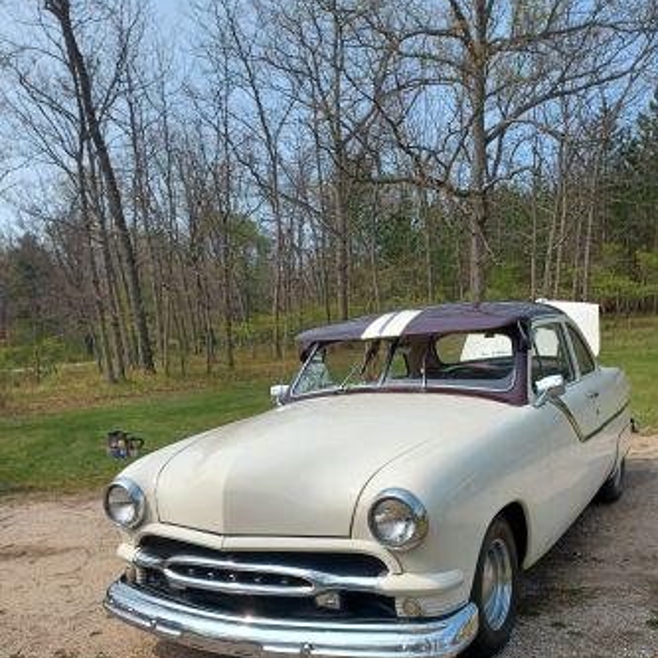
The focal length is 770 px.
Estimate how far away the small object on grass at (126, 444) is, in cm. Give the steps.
Edges: (107, 444), (144, 444)
Real size ≈ 28.3 cm
Size in pixels = 144 − 107 = 37 px
Distance = focal length × real size ÷ size in pixels = 770 × 28.3 ÷ 37 = 588.9 cm
